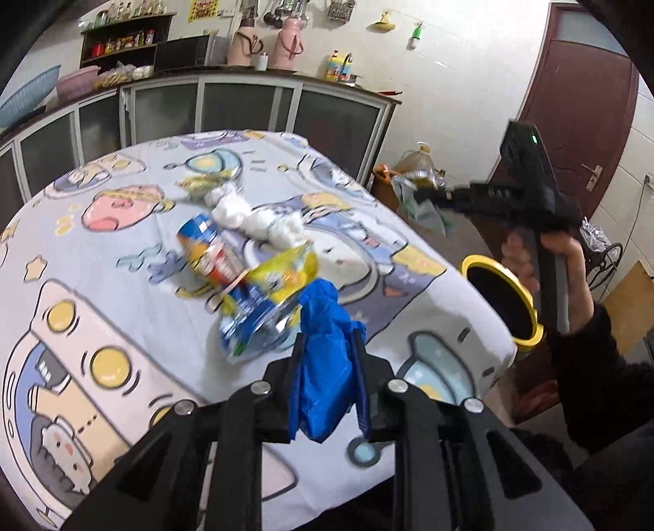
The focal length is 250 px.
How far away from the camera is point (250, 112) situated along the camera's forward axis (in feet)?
3.752

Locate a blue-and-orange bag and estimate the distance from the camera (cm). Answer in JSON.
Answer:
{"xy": [209, 253], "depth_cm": 22.5}

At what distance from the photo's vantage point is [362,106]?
1.124 m

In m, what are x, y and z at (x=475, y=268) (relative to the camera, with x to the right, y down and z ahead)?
(0.381, -0.024, 0.568)

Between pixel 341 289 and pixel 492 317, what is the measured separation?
0.246 m

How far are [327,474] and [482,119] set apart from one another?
2.356 meters

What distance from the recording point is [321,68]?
4.411 ft

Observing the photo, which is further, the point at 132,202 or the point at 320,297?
the point at 132,202

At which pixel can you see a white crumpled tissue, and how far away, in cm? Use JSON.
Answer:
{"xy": [258, 218], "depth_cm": 31.4}

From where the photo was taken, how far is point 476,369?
0.834 feet

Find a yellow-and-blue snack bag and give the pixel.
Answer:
[270, 302]

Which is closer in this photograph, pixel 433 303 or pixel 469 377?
pixel 469 377

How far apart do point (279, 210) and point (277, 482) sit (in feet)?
1.194

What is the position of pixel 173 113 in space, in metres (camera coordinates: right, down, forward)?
(-0.966, -1.033, 1.100)

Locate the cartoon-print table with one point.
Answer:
[102, 261]

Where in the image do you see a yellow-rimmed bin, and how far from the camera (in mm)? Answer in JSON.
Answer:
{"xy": [527, 300], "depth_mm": 511}

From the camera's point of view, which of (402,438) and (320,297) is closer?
(402,438)

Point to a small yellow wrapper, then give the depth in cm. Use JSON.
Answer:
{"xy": [209, 181], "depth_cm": 32.2}

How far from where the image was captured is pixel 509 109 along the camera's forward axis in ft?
4.403

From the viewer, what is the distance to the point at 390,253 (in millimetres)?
380

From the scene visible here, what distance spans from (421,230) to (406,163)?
1.876ft

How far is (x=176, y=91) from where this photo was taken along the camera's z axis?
39.13 inches

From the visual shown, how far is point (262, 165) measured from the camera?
1.640 ft
